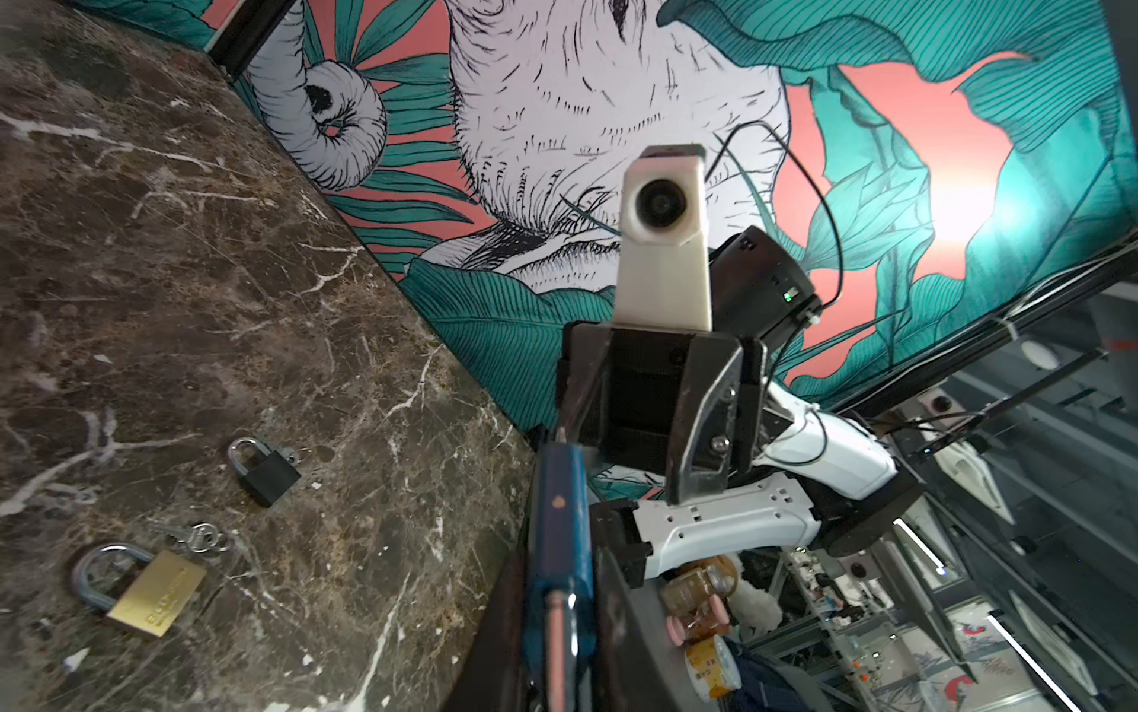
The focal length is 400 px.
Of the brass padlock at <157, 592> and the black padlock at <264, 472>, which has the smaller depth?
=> It's the brass padlock.
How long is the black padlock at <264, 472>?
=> Estimated 5.4 cm.
